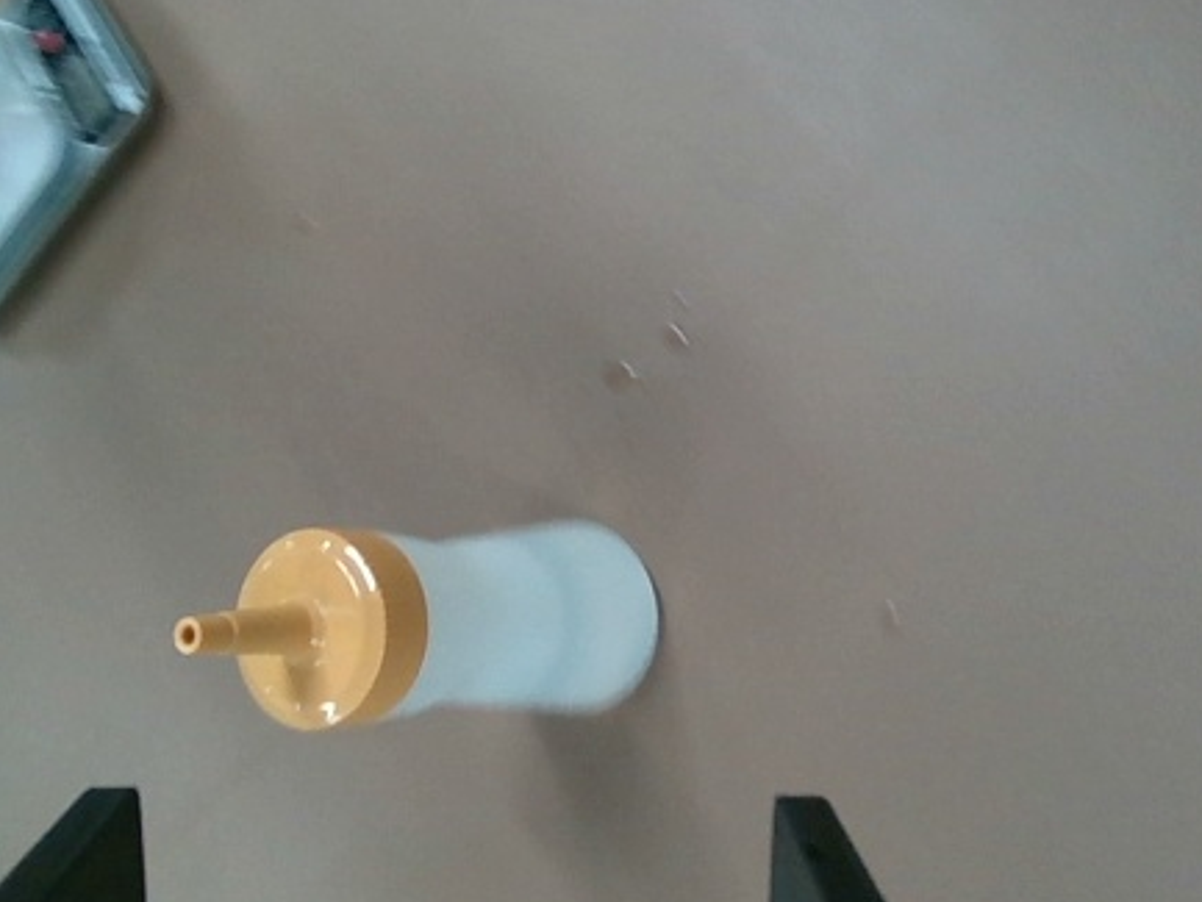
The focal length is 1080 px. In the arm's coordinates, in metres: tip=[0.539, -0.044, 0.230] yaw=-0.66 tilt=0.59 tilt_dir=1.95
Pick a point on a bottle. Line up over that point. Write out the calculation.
Bottle: pixel (462, 620)
Where the gripper would land: (845, 697)
Error right in the image: about -0.075 m
Error up in the image: about 0.029 m
Image right, in the arm's axes = (cos(yaw), sin(yaw)) = (cos(-0.66), sin(-0.66)) = (0.790, -0.613)
Image up, in the arm's axes = (-sin(yaw), cos(yaw)) = (0.613, 0.790)
Move = error right * image right + error up * image up = -0.075 * (0.790, -0.613) + 0.029 * (0.613, 0.790) = (-0.041, 0.069) m
New position = tip + move = (0.539, -0.044) + (-0.041, 0.069) = (0.498, 0.025) m
Distance to move = sqrt((-0.041)^2 + 0.069^2) = 0.080 m
Lined up to begin with (within 0.02 m)? 0.080 >= 0.02, so no
